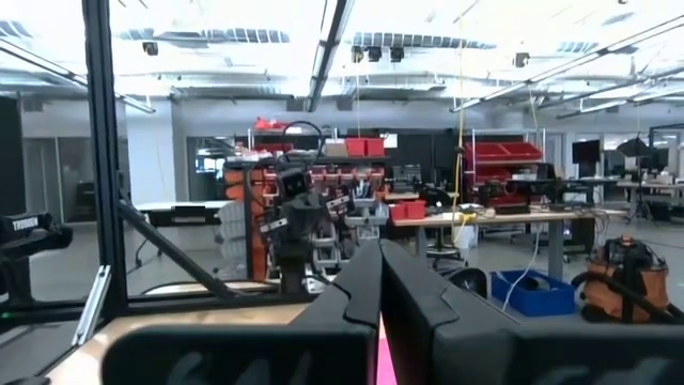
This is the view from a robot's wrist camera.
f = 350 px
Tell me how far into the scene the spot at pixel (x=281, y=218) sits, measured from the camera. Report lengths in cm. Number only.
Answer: 60.8
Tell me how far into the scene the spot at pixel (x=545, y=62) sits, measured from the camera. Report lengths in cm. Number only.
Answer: 465.3
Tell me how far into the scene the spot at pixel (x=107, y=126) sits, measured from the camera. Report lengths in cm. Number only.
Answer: 67.1
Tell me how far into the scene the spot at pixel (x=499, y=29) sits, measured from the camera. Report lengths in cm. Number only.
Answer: 402.6
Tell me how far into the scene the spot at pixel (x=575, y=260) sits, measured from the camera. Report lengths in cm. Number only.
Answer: 345.8
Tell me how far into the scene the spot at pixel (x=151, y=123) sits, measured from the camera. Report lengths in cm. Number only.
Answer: 468.3
